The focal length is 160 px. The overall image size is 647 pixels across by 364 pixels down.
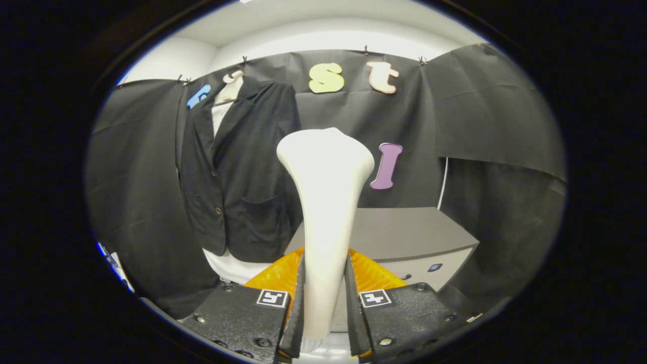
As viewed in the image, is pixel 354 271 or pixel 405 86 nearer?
pixel 354 271

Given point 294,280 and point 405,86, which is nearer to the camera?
point 294,280

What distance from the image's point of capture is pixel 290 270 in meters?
0.095

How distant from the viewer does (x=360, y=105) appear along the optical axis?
21.77 inches

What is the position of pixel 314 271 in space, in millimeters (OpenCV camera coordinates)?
(-10, 71, 100)

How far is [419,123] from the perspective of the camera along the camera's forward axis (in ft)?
1.853

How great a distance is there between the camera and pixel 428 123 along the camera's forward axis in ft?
1.833

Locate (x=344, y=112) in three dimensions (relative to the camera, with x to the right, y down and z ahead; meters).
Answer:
(0.064, -0.315, 0.565)

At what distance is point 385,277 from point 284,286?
63mm

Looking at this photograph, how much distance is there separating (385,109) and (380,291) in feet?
2.195

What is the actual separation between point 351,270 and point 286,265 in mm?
46

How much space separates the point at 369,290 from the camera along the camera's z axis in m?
0.071

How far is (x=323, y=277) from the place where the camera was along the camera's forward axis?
9.7 cm

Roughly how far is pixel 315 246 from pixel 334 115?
1.889ft

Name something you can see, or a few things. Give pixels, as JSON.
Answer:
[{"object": "dark jacket", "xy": [243, 172]}, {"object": "white shirt", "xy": [230, 265]}, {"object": "grey box", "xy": [404, 237]}, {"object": "white garment steamer", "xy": [325, 202]}]

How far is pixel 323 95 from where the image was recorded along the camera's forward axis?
54.8 cm

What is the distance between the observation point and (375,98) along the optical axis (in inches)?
21.34
